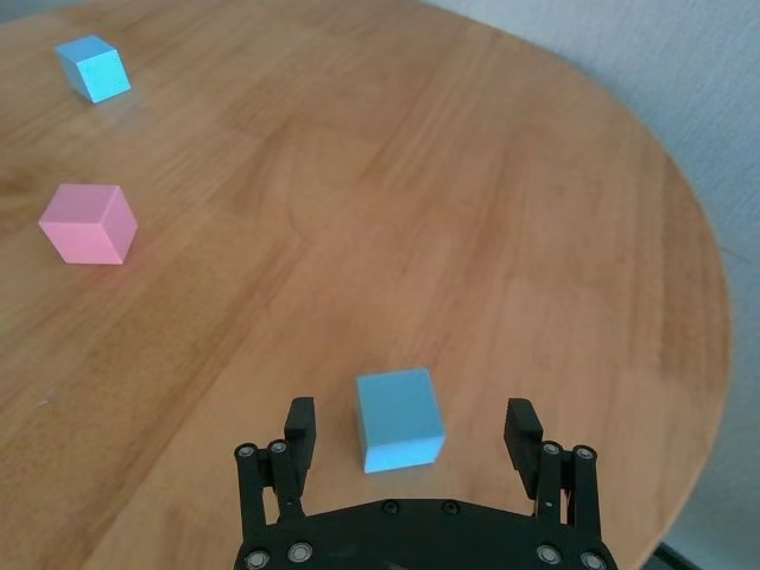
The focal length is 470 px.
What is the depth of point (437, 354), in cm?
23.3
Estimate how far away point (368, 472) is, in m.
0.194
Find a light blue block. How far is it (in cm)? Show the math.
Position in the image: (400, 418)
Endpoints: (396, 370), (406, 467)
Size in the image = √((406 − 396)² + (467 − 370)²) = 98 px
True size ≈ 4.0 cm
Depth = focal length × true size ÷ size in the image = 470 × 4.0 ÷ 98 = 19.2 cm
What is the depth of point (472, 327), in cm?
24.4
